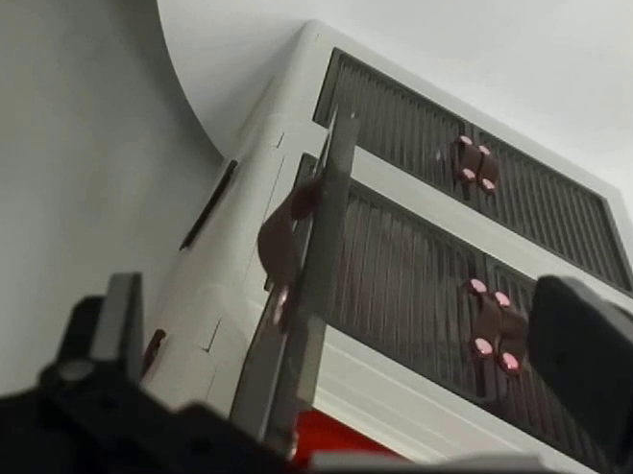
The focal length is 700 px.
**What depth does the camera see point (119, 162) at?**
99.6 centimetres.

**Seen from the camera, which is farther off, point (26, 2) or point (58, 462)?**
Point (26, 2).

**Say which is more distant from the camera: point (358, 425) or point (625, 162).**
Point (625, 162).

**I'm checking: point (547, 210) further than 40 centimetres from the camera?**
Yes.

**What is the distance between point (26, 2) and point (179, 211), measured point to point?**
51.7 centimetres.

